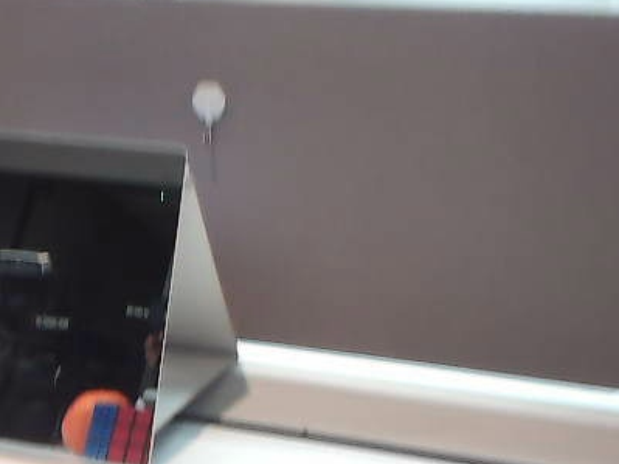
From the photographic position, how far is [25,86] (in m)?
0.66

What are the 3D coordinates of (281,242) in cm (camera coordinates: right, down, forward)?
(-2.6, 1.0, 65.0)

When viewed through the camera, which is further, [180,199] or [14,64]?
[14,64]

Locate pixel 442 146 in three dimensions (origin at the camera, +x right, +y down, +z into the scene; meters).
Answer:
(0.114, -0.073, 0.603)

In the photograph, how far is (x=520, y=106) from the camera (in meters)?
0.58

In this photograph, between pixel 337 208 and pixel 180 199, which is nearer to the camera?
pixel 180 199

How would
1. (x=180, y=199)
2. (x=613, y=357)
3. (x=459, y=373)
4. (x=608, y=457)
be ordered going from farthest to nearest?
(x=459, y=373), (x=613, y=357), (x=608, y=457), (x=180, y=199)

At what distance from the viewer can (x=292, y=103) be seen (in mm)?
619

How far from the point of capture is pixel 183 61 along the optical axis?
2.060 ft

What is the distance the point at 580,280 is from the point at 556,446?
0.14 meters

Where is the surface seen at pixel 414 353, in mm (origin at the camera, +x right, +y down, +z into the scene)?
(97, 112, 652)

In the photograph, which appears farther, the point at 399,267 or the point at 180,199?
the point at 399,267

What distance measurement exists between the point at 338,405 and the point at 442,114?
10.42 inches

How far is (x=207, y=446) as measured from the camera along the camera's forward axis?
532 millimetres

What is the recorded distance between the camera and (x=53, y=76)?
65.2 cm

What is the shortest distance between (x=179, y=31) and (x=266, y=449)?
362 millimetres

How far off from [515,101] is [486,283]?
159 millimetres

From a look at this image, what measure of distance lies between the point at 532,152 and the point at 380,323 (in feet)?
0.66

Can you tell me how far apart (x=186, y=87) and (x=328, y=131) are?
134 mm

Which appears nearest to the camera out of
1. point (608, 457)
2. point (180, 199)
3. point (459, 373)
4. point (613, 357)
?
point (180, 199)

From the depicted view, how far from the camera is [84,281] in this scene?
50.7 cm

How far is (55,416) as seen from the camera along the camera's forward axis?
1.644ft

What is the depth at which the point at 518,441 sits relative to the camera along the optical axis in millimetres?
570
